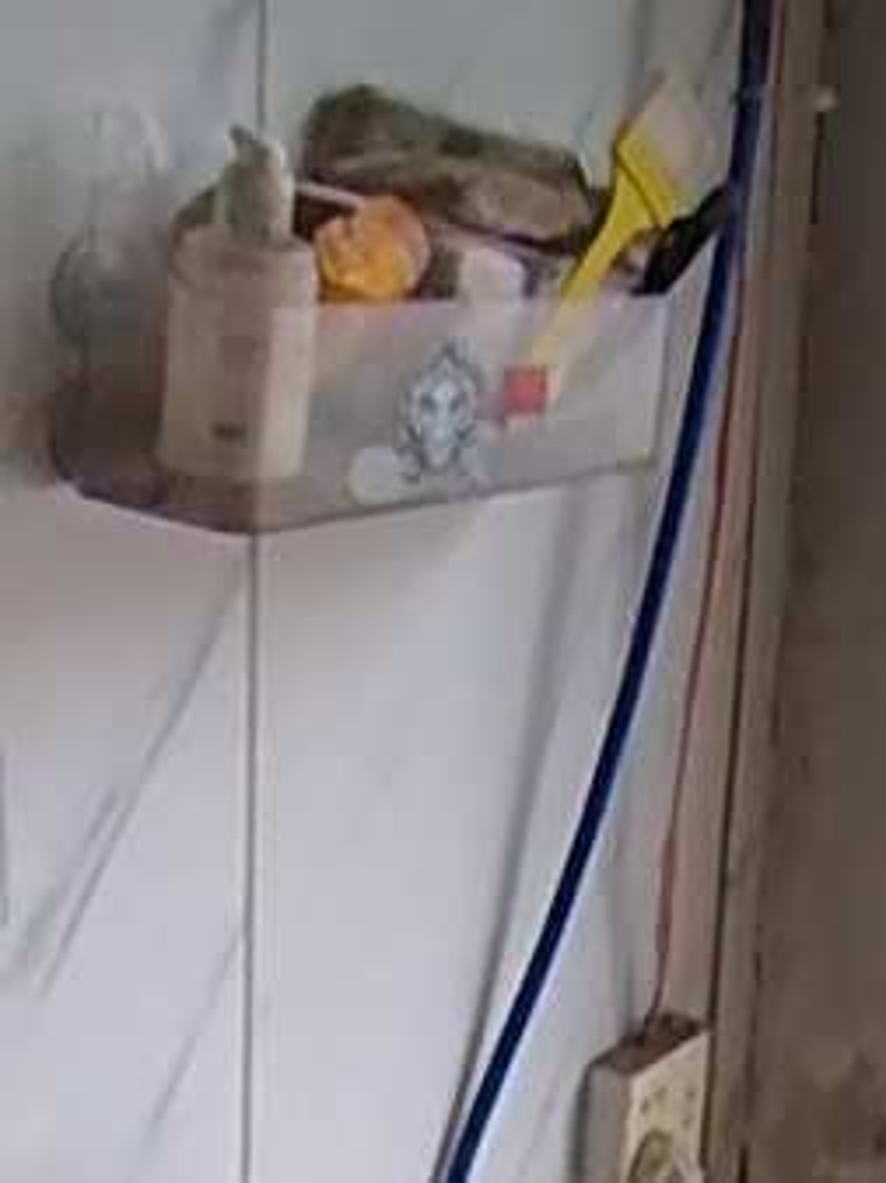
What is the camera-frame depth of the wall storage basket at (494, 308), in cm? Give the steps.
Opposite edges: (51, 279), (723, 215)
Real span across the view ≈ 24.8 cm
Apparent span = √((723 - 51)² + (279 - 215)²) = 675 px
Focal length ≈ 2050 px
Distance = focal length · real span / apparent span = 2050 · 24.8 / 675 = 75.3 cm
